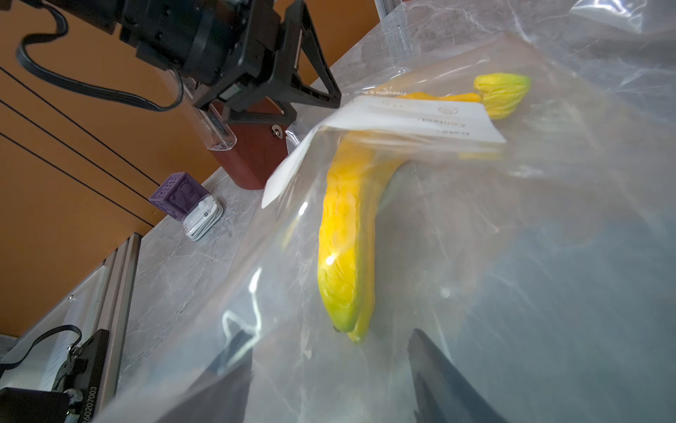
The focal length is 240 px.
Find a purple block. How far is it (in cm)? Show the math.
Pixel: (179, 192)
Edge pixels: (163, 182), (192, 208)
Apparent size = sqrt((192 - 163)^2 + (208 - 182)^2) = 39 px
Actual size: about 6.1 cm
Distance = focal length * actual size / apparent size = 240 * 6.1 / 39 = 37.5 cm
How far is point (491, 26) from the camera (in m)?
0.30
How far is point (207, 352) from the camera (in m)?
0.22
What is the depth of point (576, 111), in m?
0.18
